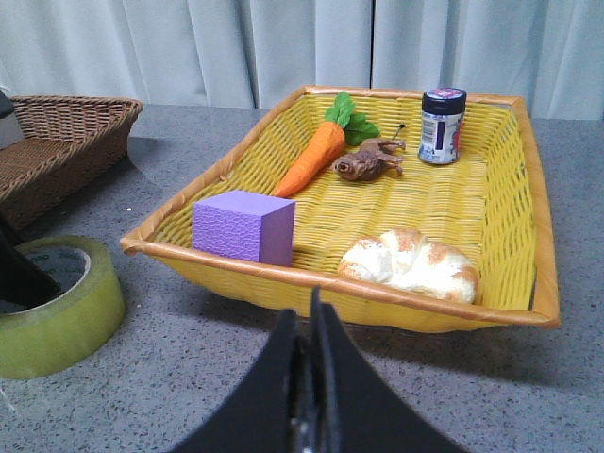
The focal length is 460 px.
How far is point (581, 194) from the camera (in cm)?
49.8
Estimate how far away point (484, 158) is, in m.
0.559
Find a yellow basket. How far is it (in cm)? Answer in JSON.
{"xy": [483, 205], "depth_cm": 47.4}
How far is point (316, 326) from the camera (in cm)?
10.1
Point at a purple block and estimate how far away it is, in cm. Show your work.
Position in the image: (238, 224)
Endpoints: (192, 217), (292, 233)
Apparent size = sqrt((292 - 192)^2 + (233 - 217)^2) = 101 px
Real size: about 8.0 cm
Distance = focal length * real size / apparent size = 460 * 8.0 / 101 = 36.4 cm
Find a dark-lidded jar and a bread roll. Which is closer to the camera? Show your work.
Dark-lidded jar: pixel (444, 104), depth: about 51.0 cm
Bread roll: pixel (401, 260), depth: about 33.1 cm
Compare the depths: 33.1 < 51.0
Closer to the camera: bread roll
